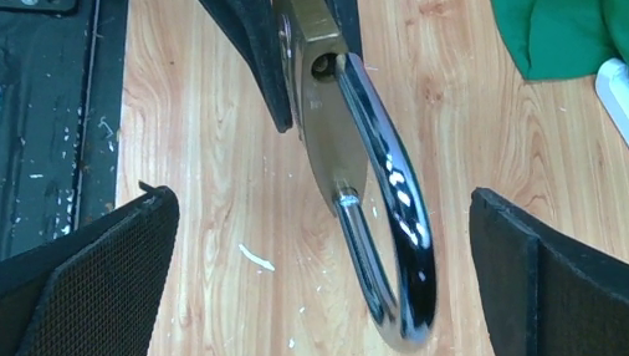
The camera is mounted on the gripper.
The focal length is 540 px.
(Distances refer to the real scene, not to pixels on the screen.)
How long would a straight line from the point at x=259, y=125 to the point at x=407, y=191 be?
36.8 cm
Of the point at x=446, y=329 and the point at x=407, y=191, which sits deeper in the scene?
The point at x=446, y=329
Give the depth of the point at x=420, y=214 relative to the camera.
10.2 cm
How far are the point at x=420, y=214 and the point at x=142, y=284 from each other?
6.6 cm
